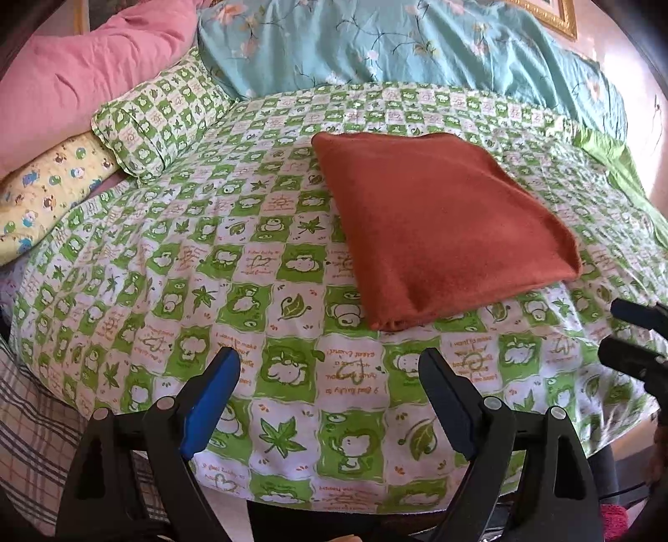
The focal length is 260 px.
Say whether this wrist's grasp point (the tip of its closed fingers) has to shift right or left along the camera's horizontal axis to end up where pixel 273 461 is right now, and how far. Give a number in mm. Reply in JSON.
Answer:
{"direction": "left", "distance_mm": 32}

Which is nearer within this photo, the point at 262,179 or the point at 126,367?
the point at 126,367

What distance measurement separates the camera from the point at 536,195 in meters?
0.280

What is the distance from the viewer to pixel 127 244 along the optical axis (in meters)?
0.259

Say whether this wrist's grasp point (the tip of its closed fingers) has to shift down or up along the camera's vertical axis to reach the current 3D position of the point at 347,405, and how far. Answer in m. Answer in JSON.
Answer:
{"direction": "down", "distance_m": 0.037}

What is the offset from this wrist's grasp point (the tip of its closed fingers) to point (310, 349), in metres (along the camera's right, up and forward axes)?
(-0.012, -0.010, 0.030)

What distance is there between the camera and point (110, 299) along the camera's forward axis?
0.666ft

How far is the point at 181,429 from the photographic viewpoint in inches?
2.27

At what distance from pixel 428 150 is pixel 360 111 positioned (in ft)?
0.862

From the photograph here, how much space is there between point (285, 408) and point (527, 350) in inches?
6.57

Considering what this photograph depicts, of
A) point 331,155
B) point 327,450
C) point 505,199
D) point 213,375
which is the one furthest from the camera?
point 331,155

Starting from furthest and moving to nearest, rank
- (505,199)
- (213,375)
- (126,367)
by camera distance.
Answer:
(505,199), (126,367), (213,375)

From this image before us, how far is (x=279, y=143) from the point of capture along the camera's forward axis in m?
0.395

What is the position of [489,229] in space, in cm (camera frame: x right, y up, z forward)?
(13.2, 4.2, 18.2)

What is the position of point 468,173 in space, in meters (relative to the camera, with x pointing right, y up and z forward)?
(0.145, 0.112, 0.226)

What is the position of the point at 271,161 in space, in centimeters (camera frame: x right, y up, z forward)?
(-8.8, 17.9, 35.5)

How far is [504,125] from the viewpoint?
1.356 feet

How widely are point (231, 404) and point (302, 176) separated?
27.7 centimetres

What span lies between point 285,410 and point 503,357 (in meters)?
0.145

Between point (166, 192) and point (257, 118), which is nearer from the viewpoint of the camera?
point (166, 192)

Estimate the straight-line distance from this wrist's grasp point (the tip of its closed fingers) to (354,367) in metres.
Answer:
0.030

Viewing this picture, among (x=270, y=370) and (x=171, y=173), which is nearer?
(x=270, y=370)

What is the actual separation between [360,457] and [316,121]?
512 mm

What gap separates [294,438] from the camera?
12.5 centimetres

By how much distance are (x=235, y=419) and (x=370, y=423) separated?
80 mm

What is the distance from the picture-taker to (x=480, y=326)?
15.8cm

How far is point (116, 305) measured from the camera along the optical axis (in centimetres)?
19.8
